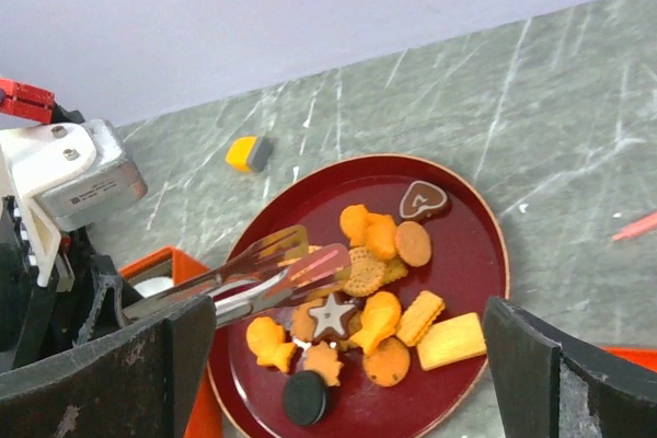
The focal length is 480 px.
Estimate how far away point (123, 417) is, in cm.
9.5
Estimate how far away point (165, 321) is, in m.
0.116
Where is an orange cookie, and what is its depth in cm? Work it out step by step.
Position in the image: (385, 365)
Edge pixels: (370, 378), (407, 348)
Apparent span = √((407 - 370)² + (378 - 348)²) = 48 px
Real span ≈ 3.9 cm
Distance from the camera = focal length · real span / apparent span = 480 · 3.9 / 48 = 39.0 cm
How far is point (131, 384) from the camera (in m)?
0.099
